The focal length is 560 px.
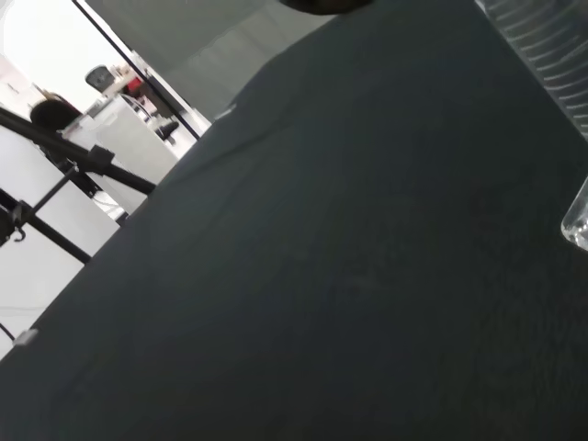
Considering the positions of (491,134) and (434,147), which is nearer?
(491,134)

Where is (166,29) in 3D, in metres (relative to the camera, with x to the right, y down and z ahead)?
(-0.500, -0.740, 2.180)

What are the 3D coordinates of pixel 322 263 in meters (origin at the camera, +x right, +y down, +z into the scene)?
(0.015, 0.023, 0.311)

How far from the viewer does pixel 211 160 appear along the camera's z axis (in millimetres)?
665

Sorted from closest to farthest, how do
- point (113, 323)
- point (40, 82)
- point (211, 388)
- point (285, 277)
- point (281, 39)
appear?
point (211, 388), point (285, 277), point (113, 323), point (281, 39), point (40, 82)

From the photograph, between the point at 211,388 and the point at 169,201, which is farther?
the point at 169,201

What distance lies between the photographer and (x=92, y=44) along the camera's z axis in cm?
722.8

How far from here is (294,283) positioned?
12.40 inches

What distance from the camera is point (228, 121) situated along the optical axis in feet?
2.554

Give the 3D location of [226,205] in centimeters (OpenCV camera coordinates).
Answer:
(-6.2, -1.4, 50.0)

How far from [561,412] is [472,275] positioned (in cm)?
7.3

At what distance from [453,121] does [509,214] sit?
0.112 meters

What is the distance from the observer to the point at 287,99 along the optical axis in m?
0.649

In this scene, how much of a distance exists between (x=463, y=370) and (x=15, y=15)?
8.147m

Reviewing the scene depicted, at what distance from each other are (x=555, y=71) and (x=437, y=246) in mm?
113

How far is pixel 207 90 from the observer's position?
234.2 centimetres

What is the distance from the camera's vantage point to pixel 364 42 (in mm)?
617

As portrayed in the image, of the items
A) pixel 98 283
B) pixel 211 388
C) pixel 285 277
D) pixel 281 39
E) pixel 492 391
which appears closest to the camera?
pixel 492 391

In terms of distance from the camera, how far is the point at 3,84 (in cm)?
721.8

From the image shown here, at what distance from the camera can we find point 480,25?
1.401 ft

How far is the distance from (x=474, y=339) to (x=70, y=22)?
7.952m

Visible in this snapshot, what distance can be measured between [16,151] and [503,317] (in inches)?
109.21

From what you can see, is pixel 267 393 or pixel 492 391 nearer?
pixel 492 391
